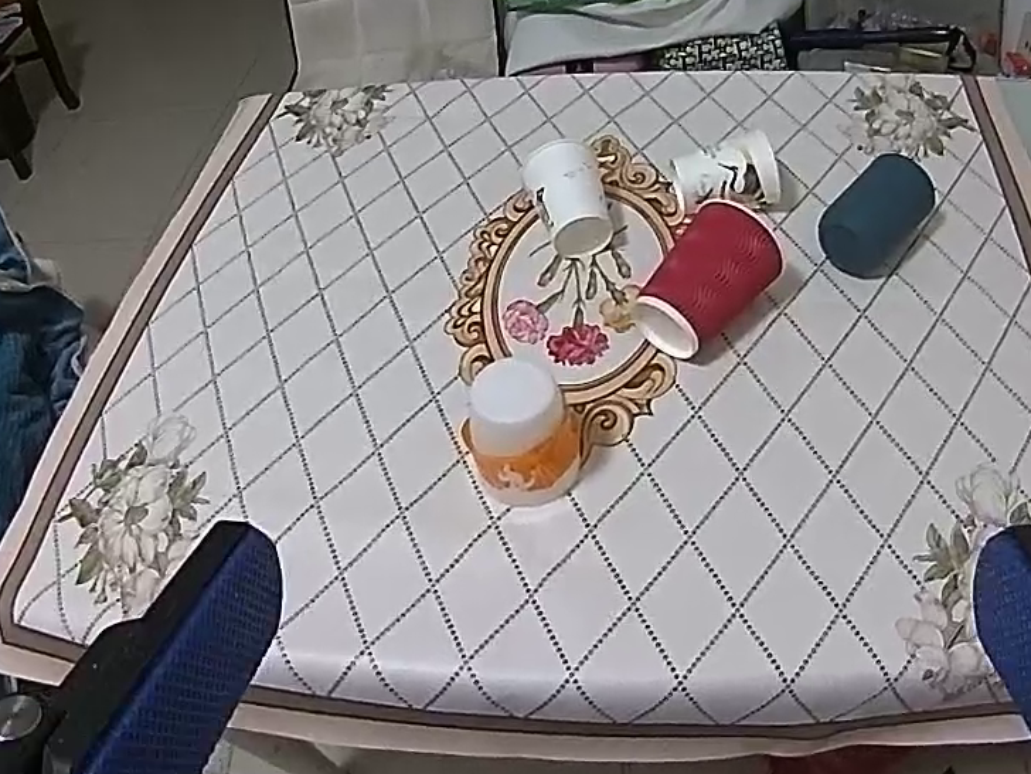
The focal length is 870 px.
Operator: Would you be wrong to say the dark teal cup seen at (875, 211) is in neither the centre nor the right of the picture?
A. yes
B. no
Robot: A
Operator: Does a push to the right in the image carry the red ribbed cup seen at (713, 275) away from or toward the dark teal cup seen at (875, 211)?
A. away from
B. toward
Robot: B
Operator: Assuming grippers parked at each side edge of the image and the closer one picks things up, will the right gripper pick up the red ribbed cup seen at (713, 275)?
A. yes
B. no
Robot: A
